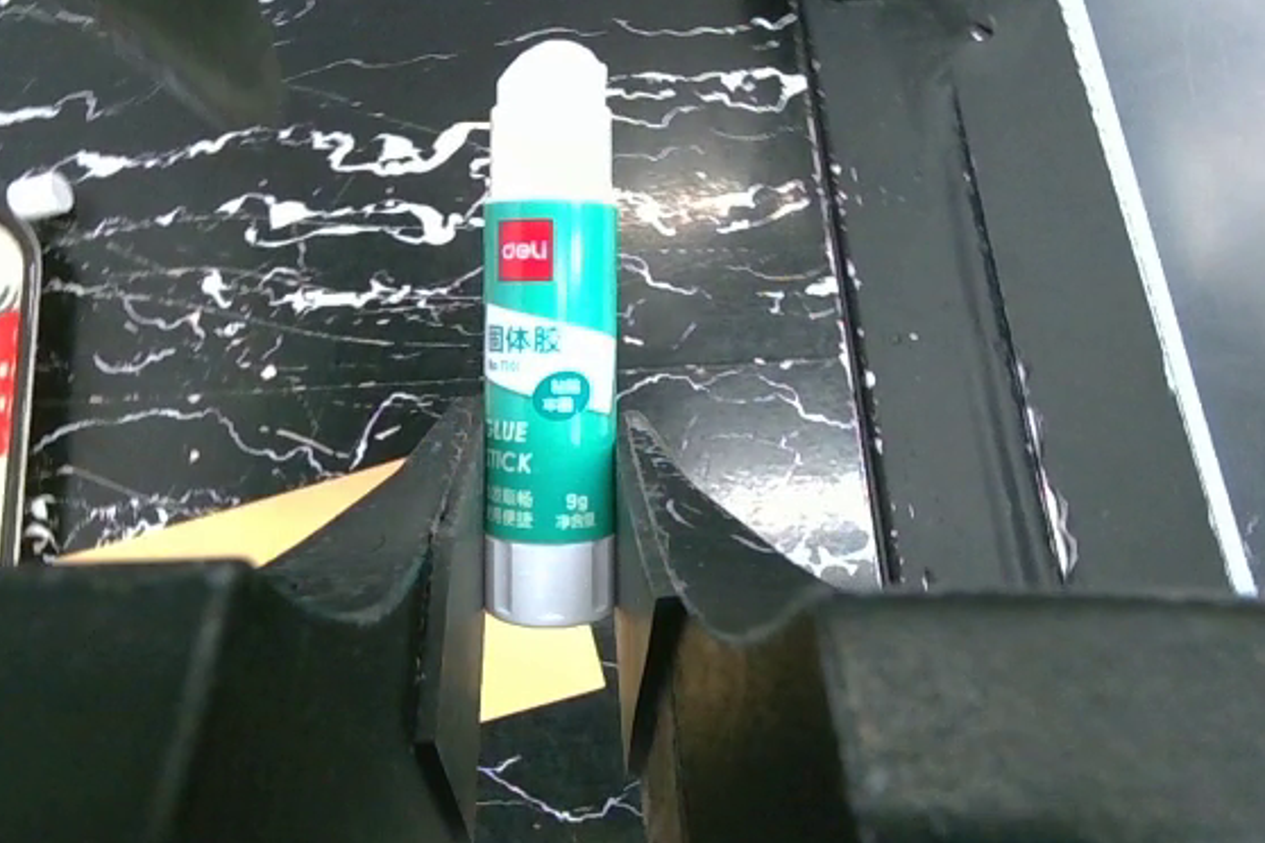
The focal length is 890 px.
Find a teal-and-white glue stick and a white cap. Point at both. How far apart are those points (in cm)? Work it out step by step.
Teal-and-white glue stick: pixel (554, 205), depth ~ 12.1 cm
White cap: pixel (549, 118), depth ~ 12.2 cm
Difference in the image plane ~ 1.2 cm
Depth difference = 12.2 - 12.1 = 0.1 cm
Straight-line distance = sqrt(difference in the image plane**2 + depth difference**2) = sqrt(1.2**2 + 0.1**2) = 1.2 cm
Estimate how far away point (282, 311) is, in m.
0.411
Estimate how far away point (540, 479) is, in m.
0.121
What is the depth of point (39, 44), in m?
0.483
